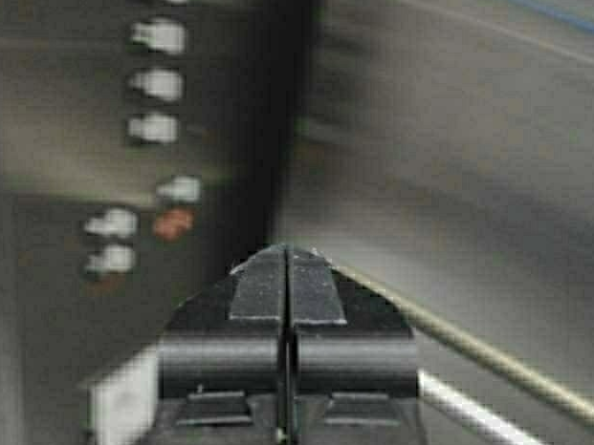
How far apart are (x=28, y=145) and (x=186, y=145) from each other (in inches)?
5.75

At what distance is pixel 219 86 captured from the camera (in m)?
0.492

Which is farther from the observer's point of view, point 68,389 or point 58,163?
point 68,389

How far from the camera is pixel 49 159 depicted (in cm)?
38.2

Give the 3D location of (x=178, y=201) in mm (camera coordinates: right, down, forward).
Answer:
(-97, -18, 521)

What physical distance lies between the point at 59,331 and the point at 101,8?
0.791ft

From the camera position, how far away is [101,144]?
0.414 metres

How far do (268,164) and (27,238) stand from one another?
10.15 inches

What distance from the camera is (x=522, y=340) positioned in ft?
1.718

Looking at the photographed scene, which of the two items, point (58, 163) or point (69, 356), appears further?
point (69, 356)

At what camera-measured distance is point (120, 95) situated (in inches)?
16.02

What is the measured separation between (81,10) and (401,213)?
0.970 feet

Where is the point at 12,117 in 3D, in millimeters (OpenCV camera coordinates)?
(-154, -57, 347)

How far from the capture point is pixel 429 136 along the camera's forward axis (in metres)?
0.495

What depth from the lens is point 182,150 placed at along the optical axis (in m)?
0.491

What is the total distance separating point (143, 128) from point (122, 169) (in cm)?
3.2

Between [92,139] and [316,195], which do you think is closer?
[92,139]

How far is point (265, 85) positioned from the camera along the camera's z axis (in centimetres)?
55.1

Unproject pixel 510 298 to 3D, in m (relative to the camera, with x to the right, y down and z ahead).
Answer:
(0.173, 0.062, 0.515)

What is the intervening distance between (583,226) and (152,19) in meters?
0.331

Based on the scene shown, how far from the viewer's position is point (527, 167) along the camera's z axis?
1.528ft
